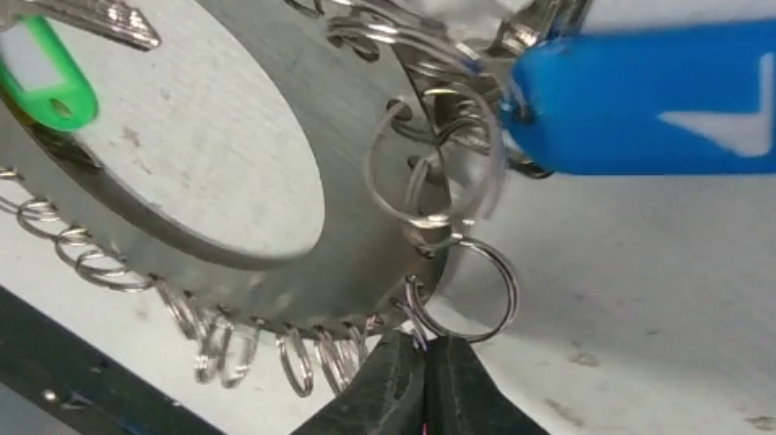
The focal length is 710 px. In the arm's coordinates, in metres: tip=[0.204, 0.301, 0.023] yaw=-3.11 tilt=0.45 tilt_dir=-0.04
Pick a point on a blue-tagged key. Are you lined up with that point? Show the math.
Blue-tagged key: at (689, 96)
Spot straight below the gripper: (447, 300)
Gap right in the picture ≈ 0.036 m
Gap up in the picture ≈ 0.067 m
Picture right, in the arm's axes = (cos(yaw), sin(yaw)) = (cos(-3.11), sin(-3.11)) = (-1.000, -0.032)
Picture up, in the arm's axes = (-sin(yaw), cos(yaw)) = (0.032, -1.000)
Move = gap right × picture right + gap up × picture up = 0.036 × (-1.000, -0.032) + 0.067 × (0.032, -1.000) = (-0.034, -0.068) m
Goal = tip + move = (0.204, 0.301) + (-0.034, -0.068) = (0.170, 0.233) m
Distance to move = √((-0.034)² + (-0.068)²) = 0.076 m
Lined up (within 0.02 m)? 0.076 ≥ 0.02, so no
